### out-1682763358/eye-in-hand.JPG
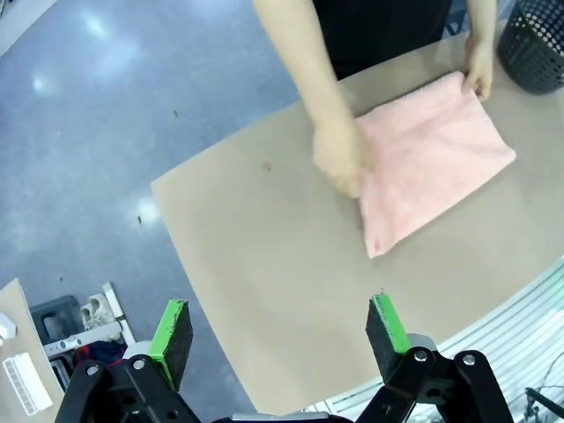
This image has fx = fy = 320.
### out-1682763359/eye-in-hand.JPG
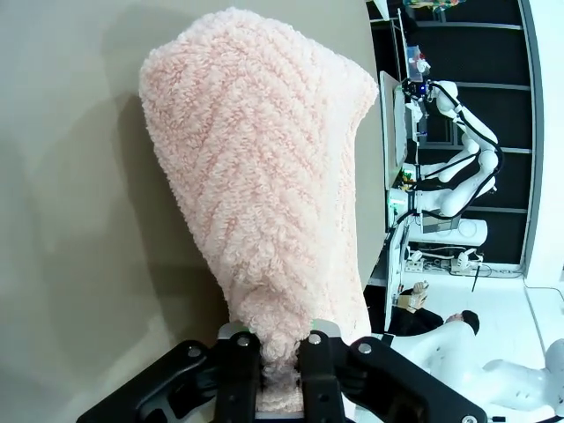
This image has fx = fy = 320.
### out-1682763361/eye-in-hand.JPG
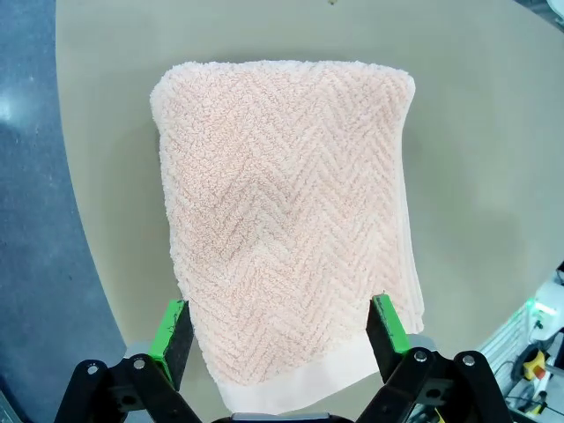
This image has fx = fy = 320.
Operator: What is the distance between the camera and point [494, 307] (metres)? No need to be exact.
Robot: about 0.4m
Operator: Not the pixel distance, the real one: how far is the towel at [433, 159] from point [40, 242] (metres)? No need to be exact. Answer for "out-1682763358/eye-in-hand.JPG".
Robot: about 2.3m
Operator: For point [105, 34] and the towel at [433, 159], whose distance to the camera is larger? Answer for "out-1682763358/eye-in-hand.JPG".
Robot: point [105, 34]
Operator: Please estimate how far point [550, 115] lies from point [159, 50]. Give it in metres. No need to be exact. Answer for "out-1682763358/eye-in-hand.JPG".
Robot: about 2.0m
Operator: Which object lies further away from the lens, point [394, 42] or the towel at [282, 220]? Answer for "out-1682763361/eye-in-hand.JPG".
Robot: point [394, 42]
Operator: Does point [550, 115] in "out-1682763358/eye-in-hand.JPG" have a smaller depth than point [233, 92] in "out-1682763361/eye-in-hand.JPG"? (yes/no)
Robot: no
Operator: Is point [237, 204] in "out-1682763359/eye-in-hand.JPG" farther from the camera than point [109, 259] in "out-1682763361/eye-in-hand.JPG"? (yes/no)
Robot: no
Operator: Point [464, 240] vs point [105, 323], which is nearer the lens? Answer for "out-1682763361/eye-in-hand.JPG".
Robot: point [464, 240]
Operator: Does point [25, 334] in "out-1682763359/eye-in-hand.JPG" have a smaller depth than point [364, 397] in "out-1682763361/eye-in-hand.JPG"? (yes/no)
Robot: yes
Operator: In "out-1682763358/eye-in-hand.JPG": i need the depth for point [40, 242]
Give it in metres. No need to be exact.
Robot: about 1.8m
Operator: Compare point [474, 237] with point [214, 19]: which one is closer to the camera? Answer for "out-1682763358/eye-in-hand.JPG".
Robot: point [474, 237]
